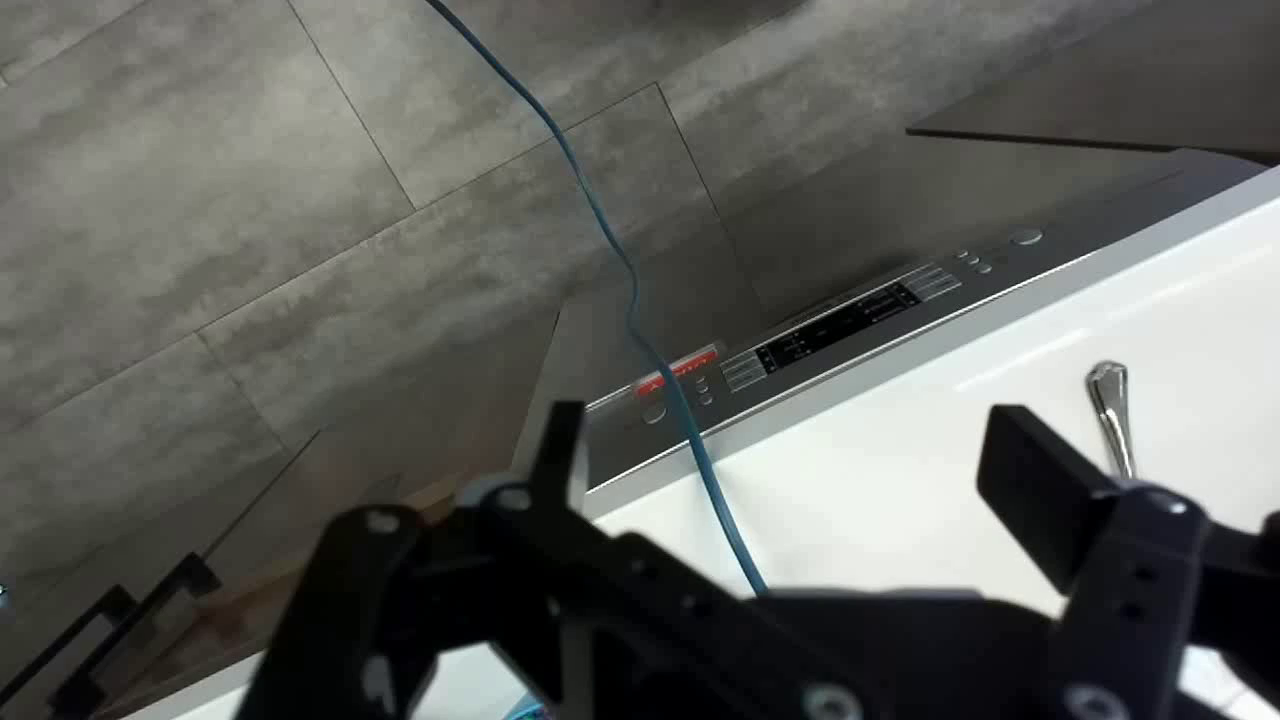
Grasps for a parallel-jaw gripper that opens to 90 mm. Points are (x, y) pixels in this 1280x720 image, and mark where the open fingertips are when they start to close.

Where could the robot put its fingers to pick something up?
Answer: [[707, 523], [749, 506]]

